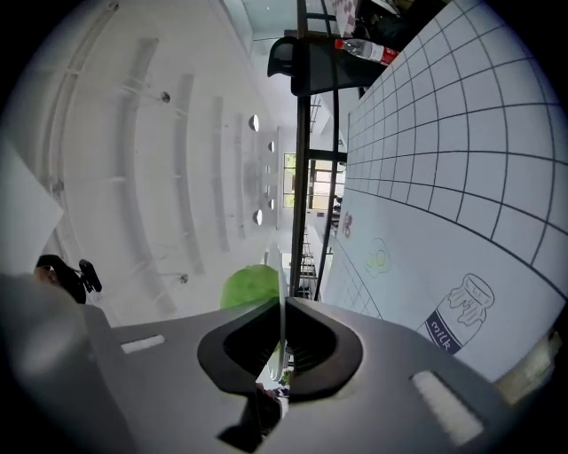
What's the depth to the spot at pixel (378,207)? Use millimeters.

around 376 mm

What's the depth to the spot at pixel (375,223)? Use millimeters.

around 389 mm

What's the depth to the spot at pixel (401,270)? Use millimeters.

around 255 mm

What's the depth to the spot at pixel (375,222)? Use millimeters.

around 389 mm

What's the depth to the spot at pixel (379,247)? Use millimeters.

around 360 mm

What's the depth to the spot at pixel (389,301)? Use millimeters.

around 278 mm

